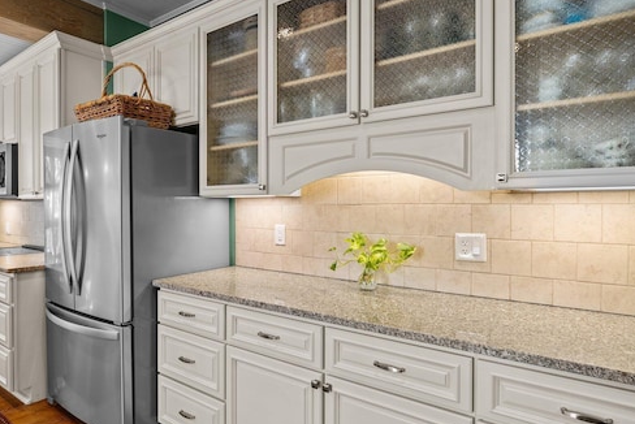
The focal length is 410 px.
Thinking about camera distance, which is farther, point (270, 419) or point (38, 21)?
point (38, 21)

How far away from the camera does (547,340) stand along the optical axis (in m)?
1.28

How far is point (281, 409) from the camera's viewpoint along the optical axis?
170 centimetres

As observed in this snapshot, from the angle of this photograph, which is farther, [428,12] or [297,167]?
[297,167]

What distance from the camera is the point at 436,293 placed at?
6.28 ft

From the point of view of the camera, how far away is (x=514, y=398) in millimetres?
1226

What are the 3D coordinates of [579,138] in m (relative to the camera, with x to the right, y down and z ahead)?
(0.85, -0.24, 1.39)

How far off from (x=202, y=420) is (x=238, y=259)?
3.17 feet

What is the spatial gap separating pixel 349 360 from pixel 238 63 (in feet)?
5.39

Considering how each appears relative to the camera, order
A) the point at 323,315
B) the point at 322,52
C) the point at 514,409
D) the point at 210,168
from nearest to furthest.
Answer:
the point at 514,409 → the point at 323,315 → the point at 322,52 → the point at 210,168

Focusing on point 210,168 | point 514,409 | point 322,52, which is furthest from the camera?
point 210,168

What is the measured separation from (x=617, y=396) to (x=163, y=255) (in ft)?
6.44

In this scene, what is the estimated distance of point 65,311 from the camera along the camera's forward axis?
2.36 metres

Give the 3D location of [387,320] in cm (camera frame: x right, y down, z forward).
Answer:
(24, 38, 147)

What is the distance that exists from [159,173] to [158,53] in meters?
0.90

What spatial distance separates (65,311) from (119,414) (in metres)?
0.72

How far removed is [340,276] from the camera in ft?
7.22

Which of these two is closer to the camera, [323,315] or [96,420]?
[323,315]

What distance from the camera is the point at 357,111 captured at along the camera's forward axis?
1782 mm

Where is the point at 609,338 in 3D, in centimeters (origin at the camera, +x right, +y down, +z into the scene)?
(88, 38, 131)

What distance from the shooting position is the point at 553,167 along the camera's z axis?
4.67 feet

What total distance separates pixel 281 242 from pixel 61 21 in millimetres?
2286

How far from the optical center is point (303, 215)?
235 centimetres
